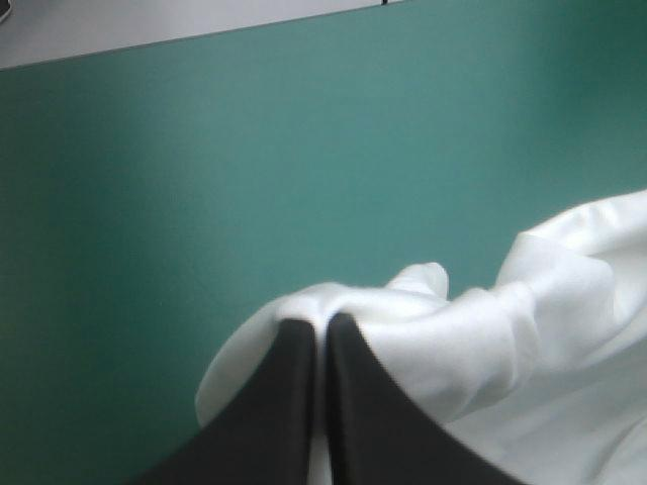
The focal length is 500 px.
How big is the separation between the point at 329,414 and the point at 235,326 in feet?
1.112

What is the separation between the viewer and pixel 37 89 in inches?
20.31

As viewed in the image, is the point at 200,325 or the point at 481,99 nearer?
the point at 200,325

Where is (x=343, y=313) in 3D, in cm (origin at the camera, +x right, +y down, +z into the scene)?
(0.6, 2.2, 11.6)

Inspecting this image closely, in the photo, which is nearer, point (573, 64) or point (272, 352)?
point (272, 352)

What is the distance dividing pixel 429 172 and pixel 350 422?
0.468 m

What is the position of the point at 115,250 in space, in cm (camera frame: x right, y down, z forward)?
(-18.2, 2.9, 44.9)

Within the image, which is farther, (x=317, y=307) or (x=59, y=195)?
(x=59, y=195)

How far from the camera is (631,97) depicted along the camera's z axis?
0.596 metres

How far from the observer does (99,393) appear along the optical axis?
1.298ft

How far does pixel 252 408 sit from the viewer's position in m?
0.077

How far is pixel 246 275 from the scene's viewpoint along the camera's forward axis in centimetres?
45.1

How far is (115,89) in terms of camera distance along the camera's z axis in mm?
526

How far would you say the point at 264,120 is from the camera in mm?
528

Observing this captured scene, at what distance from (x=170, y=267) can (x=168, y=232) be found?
0.034 meters

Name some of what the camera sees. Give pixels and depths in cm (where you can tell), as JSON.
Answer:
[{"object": "white T-shirt", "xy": [485, 343]}, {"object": "teal-green bench", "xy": [253, 153], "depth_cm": 50.9}]

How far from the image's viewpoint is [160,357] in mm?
412

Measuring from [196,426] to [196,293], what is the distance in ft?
0.354
